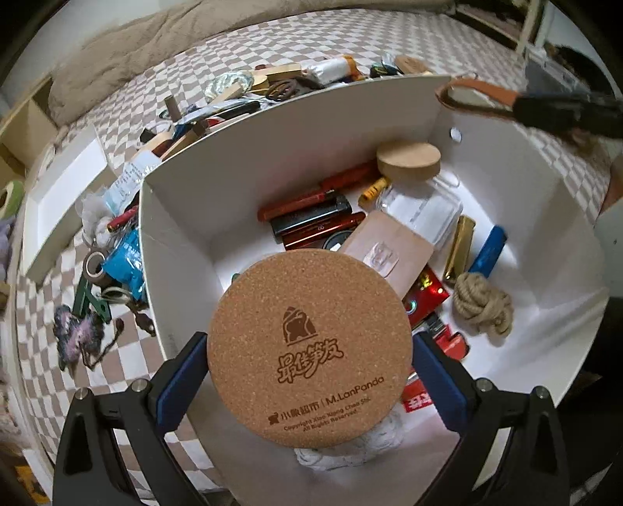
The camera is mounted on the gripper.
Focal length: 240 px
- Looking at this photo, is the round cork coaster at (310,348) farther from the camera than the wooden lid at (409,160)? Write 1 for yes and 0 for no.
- 0
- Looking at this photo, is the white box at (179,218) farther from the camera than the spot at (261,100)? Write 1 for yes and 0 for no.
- 0
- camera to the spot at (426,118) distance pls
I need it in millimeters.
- 198 mm
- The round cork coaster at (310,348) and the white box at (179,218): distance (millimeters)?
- 154 mm
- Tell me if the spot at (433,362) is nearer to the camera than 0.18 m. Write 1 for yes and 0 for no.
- 1
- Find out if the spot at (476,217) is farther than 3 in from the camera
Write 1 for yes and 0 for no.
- 1
